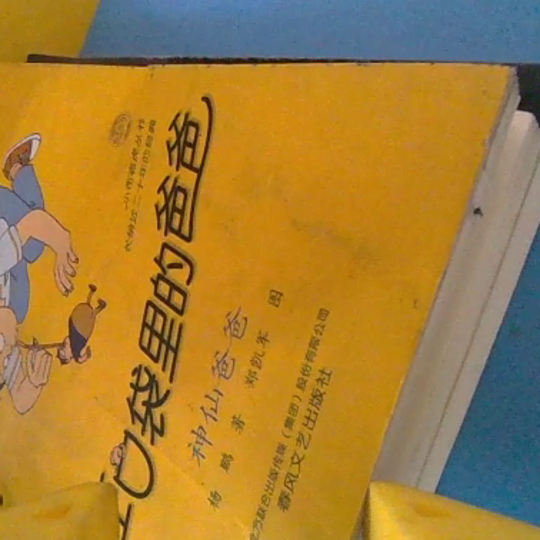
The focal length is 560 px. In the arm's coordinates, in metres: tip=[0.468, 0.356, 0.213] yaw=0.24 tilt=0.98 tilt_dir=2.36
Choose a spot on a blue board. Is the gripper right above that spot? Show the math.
Blue board: at (462, 17)
Where the gripper would land: (272, 507)
Offset right in the image ≈ 0.038 m
Offset up in the image ≈ 0.115 m
Image right, in the arm's axes = (cos(yaw), sin(yaw)) = (cos(0.24), sin(0.24)) = (0.971, 0.238)
Image up, in the arm's axes = (-sin(yaw), cos(yaw)) = (-0.238, 0.971)
Move = offset right × image right + offset up × image up = 0.038 × (0.971, 0.238) + 0.115 × (-0.238, 0.971) = (0.010, 0.121) m
Target = tip + move = (0.468, 0.356) + (0.010, 0.121) = (0.478, 0.477) m
Distance to move = √(0.010² + 0.121²) = 0.121 m
Lined up (within 0.02 m)? 0.121 ≥ 0.02, so no
